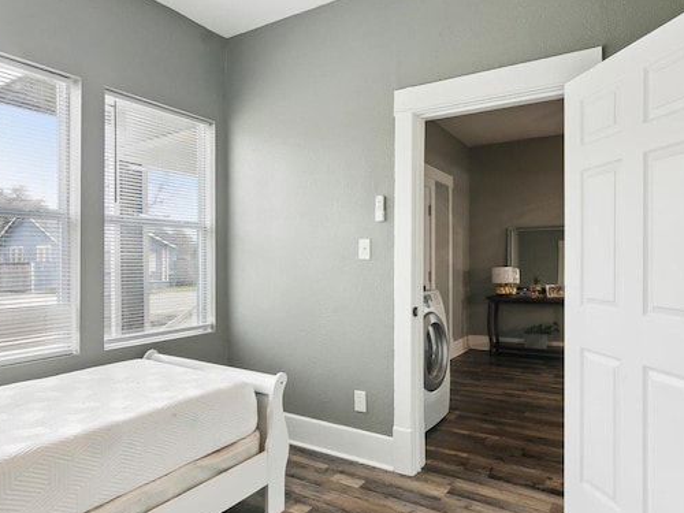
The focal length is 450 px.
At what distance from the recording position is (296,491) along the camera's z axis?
90.3 inches

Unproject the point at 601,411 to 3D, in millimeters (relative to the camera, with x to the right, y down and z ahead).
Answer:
(1070, 637, 1751)

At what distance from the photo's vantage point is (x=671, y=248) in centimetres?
146

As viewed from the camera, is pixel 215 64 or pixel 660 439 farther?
pixel 215 64

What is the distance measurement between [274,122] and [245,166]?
1.28 feet

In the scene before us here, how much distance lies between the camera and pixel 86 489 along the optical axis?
4.69 ft

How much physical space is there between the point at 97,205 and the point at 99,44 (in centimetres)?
91

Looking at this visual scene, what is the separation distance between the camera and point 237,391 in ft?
6.46

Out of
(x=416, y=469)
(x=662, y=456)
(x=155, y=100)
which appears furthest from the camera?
(x=155, y=100)

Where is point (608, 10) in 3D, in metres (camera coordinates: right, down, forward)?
(1.19, -1.10, 1.94)

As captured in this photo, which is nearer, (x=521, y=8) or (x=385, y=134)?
(x=521, y=8)

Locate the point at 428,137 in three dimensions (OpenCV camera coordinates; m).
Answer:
(0.95, -1.29, 4.79)

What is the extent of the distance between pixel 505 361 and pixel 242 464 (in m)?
3.98

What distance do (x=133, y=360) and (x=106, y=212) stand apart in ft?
2.86

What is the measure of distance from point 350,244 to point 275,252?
0.62 meters

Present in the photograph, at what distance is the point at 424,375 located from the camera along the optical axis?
3.05 meters

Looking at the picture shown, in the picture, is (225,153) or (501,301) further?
(501,301)

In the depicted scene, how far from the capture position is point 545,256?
5.57 meters

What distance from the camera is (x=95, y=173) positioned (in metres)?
2.62

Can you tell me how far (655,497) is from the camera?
1.50 meters

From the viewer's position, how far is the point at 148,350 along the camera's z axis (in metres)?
2.84

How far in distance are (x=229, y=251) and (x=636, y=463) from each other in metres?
2.76

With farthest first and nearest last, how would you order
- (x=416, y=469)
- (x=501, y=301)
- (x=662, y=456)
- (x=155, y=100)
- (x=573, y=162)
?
(x=501, y=301), (x=155, y=100), (x=416, y=469), (x=573, y=162), (x=662, y=456)
